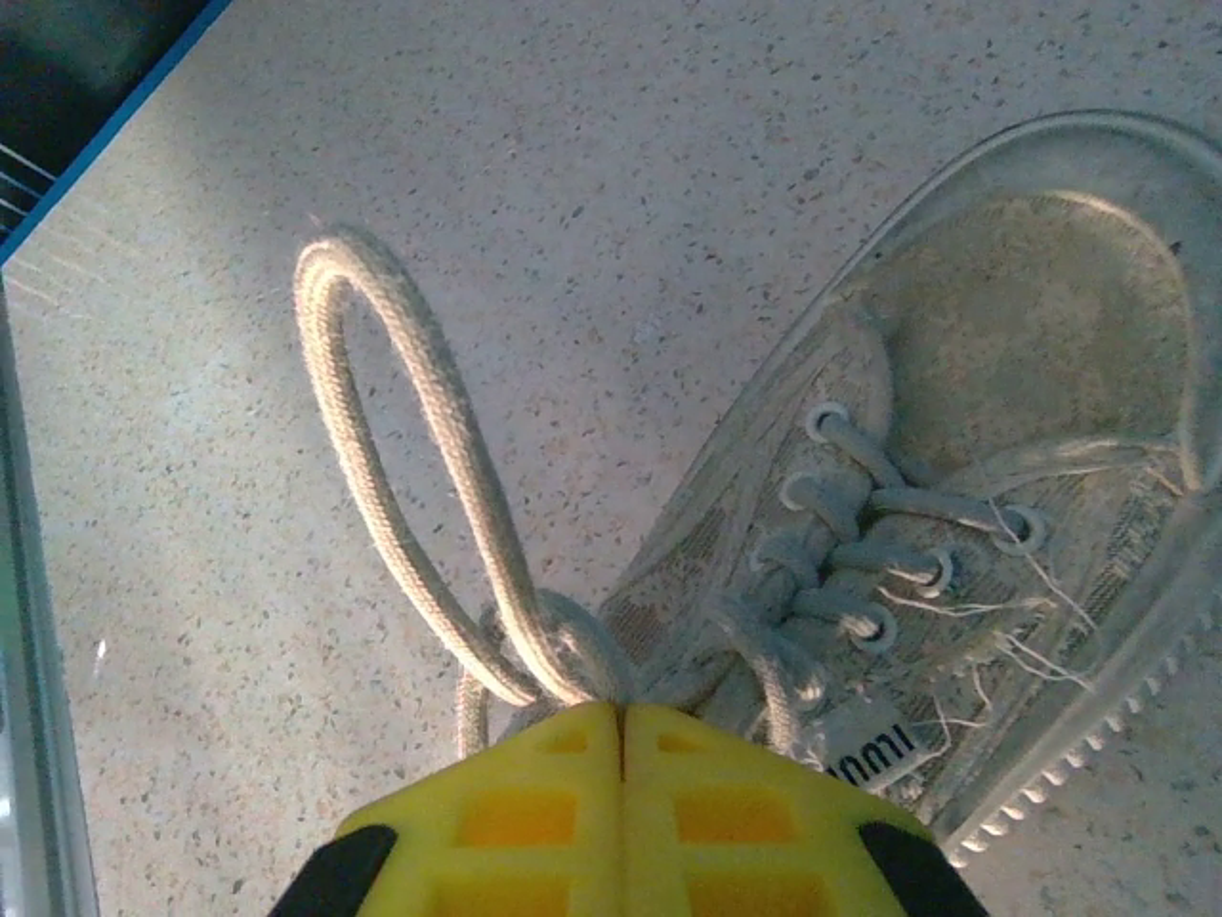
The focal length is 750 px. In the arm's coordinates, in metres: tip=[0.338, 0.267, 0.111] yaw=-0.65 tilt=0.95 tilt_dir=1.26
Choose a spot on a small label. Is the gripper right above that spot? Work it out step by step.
Small label: at (867, 746)
Spot straight below the gripper: (805, 768)
Gap right in the image ≈ 0.023 m
Gap up in the image ≈ 0.001 m
Image right, in the arm's axes = (cos(yaw), sin(yaw)) = (cos(-0.65), sin(-0.65)) = (0.796, -0.605)
Image up, in the arm's axes = (-sin(yaw), cos(yaw)) = (0.605, 0.796)
Move = gap right · image right + gap up · image up = 0.023 · (0.796, -0.605) + 0.001 · (0.605, 0.796) = (0.019, -0.013) m
Target = tip + move = (0.338, 0.267) + (0.019, -0.013) = (0.357, 0.254) m
Length of the move = √(0.019² + (-0.013)²) = 0.023 m
Lined up (within 0.02 m)? 0.023 ≥ 0.02, so no
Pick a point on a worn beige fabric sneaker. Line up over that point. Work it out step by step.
Worn beige fabric sneaker: at (936, 558)
Spot straight below the gripper: (805, 768)
Gap right in the image ≈ 0.038 m
Gap up in the image ≈ 0.030 m
Image right, in the arm's axes = (cos(yaw), sin(yaw)) = (cos(-0.65), sin(-0.65)) = (0.796, -0.605)
Image up, in the arm's axes = (-sin(yaw), cos(yaw)) = (0.605, 0.796)
Move = gap right · image right + gap up · image up = 0.038 · (0.796, -0.605) + 0.030 · (0.605, 0.796) = (0.048, 0.001) m
Target = tip + move = (0.338, 0.267) + (0.048, 0.001) = (0.386, 0.268) m
Length of the move = √(0.048² + 0.001²) = 0.048 m
Lined up before the move (within 0.02 m)? 0.048 ≥ 0.02, so no
